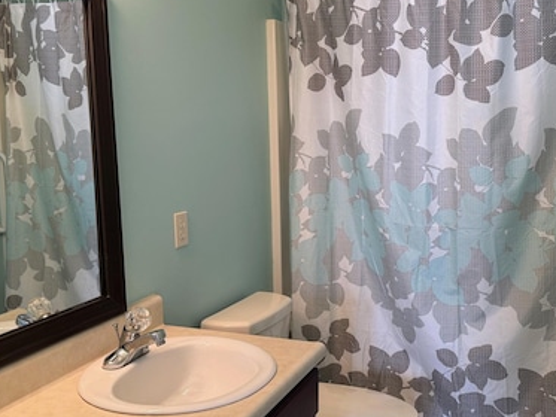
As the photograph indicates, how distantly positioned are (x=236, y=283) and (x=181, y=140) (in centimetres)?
63

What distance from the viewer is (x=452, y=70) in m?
2.26

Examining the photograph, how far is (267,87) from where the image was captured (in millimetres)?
2540

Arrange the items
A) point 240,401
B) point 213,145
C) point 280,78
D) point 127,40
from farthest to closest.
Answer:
1. point 280,78
2. point 213,145
3. point 127,40
4. point 240,401

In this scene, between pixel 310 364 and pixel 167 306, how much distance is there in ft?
1.88

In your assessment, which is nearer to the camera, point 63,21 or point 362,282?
point 63,21

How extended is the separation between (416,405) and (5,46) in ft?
6.43

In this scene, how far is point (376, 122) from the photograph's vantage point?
240 cm

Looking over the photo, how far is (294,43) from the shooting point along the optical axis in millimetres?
2504

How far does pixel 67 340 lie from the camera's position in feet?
5.15

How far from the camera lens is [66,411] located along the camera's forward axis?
1.35 m

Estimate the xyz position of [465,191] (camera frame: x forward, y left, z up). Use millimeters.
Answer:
(2288, -692, 63)

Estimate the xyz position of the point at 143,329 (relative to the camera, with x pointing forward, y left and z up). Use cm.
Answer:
(174, 36, -33)

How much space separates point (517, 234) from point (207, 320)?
115cm

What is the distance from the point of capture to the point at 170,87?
1.95 meters

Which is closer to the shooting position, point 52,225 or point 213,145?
point 52,225

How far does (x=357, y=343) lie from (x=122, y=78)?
1426 millimetres

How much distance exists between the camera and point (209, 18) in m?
2.13

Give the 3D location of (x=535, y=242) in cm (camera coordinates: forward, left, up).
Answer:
(223, -93, -12)

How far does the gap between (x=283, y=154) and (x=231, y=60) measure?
20.2 inches

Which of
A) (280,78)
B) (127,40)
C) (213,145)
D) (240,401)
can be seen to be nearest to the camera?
(240,401)

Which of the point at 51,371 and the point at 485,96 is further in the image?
the point at 485,96

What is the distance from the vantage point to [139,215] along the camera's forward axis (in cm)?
184
